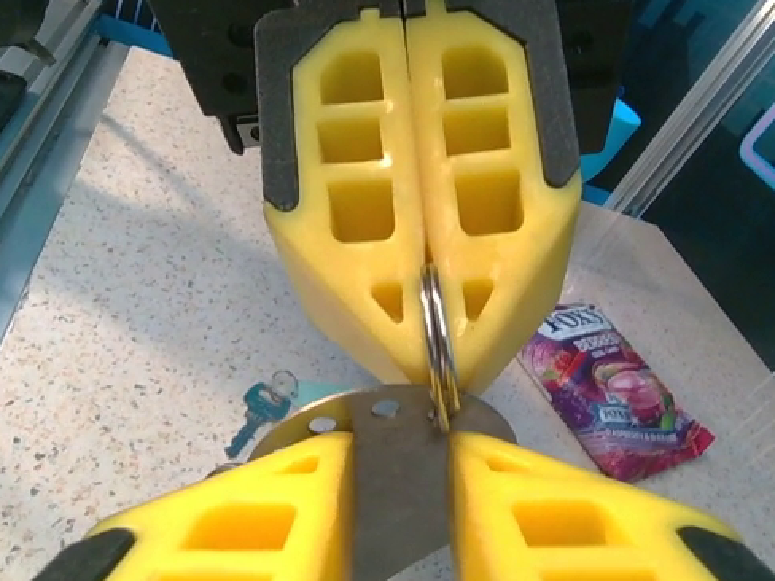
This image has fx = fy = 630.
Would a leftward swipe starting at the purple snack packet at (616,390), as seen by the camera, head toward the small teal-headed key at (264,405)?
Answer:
yes
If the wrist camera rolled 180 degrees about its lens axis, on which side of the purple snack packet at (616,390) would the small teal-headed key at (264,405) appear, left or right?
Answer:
right
